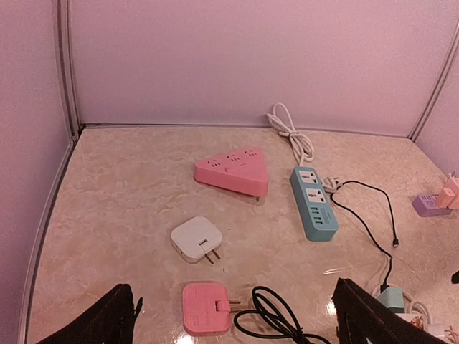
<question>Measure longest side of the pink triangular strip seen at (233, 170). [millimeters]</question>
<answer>128</answer>
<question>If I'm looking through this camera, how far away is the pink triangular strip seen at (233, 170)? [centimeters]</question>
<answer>43.4</answer>
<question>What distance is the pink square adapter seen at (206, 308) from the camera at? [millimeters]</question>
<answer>272</answer>
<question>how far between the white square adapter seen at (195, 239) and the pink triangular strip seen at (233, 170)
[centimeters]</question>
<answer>14.1</answer>
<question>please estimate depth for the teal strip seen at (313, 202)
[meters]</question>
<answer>0.422</answer>
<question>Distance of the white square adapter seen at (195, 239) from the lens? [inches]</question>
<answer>13.7</answer>
